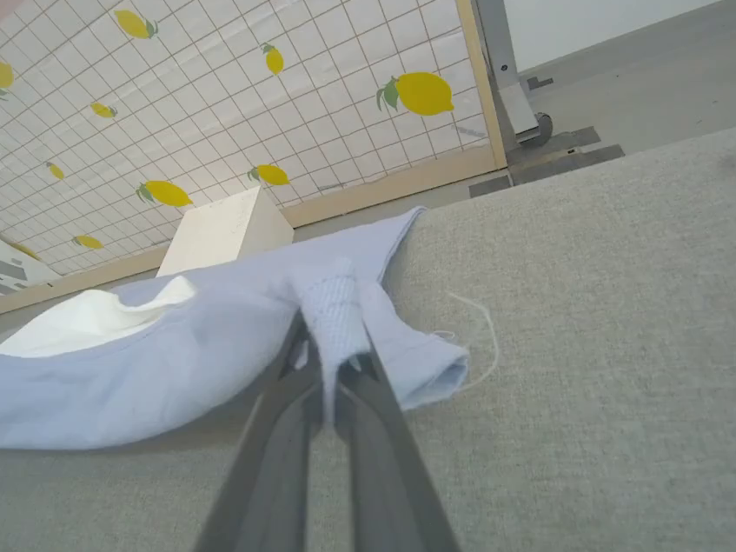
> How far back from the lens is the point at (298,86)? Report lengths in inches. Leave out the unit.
28.9
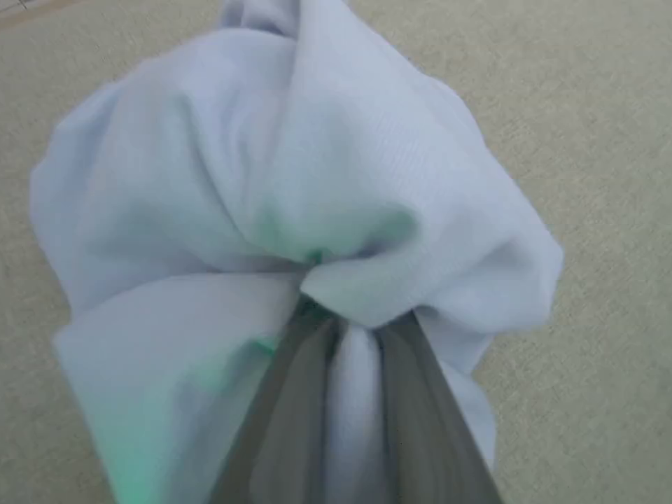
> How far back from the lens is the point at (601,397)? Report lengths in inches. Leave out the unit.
6.6
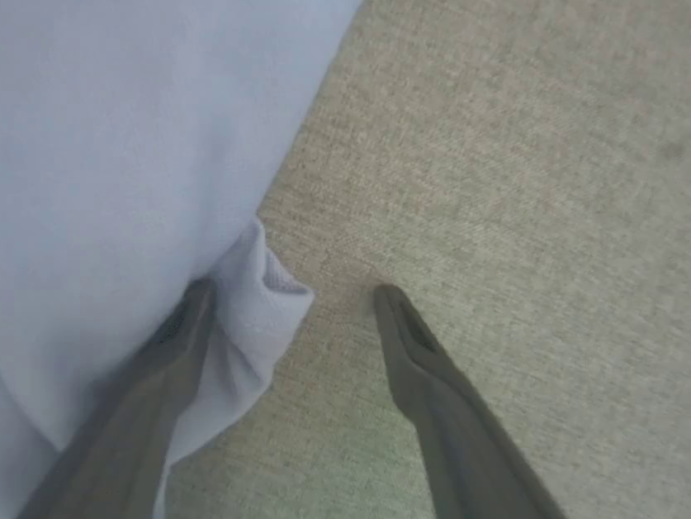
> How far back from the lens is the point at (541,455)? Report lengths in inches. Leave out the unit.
4.5
